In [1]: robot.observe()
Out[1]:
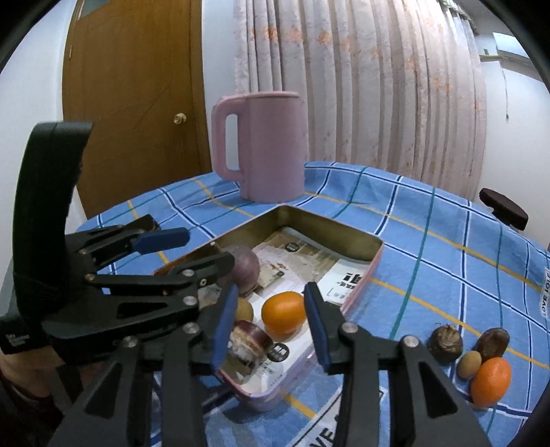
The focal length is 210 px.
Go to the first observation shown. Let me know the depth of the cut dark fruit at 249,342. Somewhere near 0.132 meters.
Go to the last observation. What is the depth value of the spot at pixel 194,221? Depth: 0.347 meters.
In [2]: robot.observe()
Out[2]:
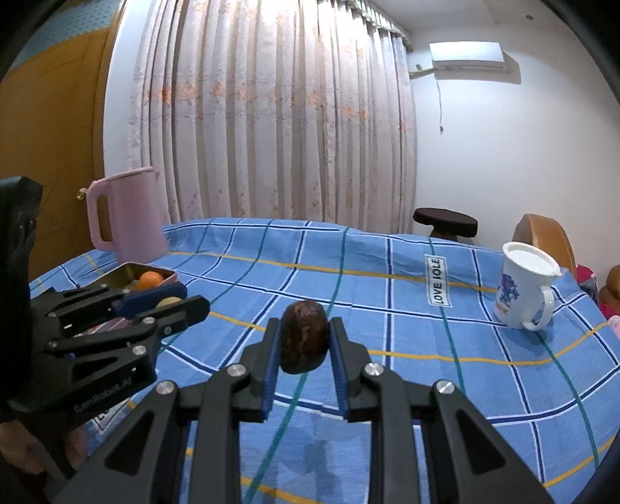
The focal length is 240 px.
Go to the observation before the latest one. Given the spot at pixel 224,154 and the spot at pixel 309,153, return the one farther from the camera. The spot at pixel 309,153 is further away.
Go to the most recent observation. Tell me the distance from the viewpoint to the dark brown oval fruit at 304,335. The camera is 0.110 meters from the dark brown oval fruit at 304,335.
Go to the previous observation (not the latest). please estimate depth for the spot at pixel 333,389 Depth: 0.121 meters.
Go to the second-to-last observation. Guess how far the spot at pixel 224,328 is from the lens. I'd say 0.083 meters.
